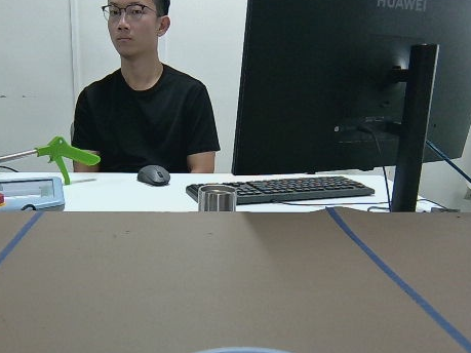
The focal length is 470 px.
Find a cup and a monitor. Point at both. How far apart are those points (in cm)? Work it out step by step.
Cup: pixel (216, 197), depth ≈ 69.1 cm
Monitor: pixel (329, 40), depth ≈ 70.6 cm
Gap in the image plane ≈ 28.9 cm
Depth gap = 70.6 - 69.1 = 1.5 cm
Distance = √(gap in the image plane² + depth gap²) = √(28.9² + 1.5²) = 28.9 cm
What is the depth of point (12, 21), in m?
2.32
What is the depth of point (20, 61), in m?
2.37
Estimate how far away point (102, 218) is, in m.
0.62
